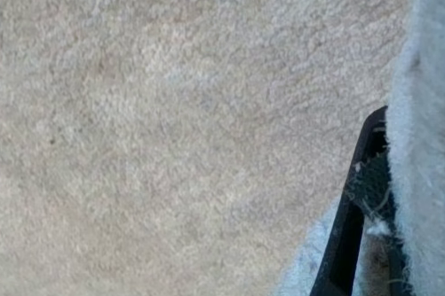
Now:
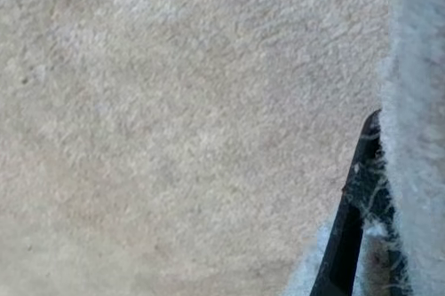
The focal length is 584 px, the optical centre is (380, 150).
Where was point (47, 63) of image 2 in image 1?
[76, 125]
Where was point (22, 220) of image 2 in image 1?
[41, 272]
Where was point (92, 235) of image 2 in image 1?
[111, 286]
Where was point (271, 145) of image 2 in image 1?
[298, 204]
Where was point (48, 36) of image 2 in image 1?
[78, 100]
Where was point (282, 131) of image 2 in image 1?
[309, 191]
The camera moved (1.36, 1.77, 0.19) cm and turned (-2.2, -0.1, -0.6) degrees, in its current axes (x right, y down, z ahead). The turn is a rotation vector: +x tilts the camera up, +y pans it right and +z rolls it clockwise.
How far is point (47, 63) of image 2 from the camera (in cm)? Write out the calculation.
Match in image 1: (76, 125)
Lens distortion: too large to triangulate
Depth by eye: about 28.0 cm
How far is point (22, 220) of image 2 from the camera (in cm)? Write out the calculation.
Match in image 1: (41, 272)
Lens distortion: too large to triangulate
Depth by eye: about 39.5 cm
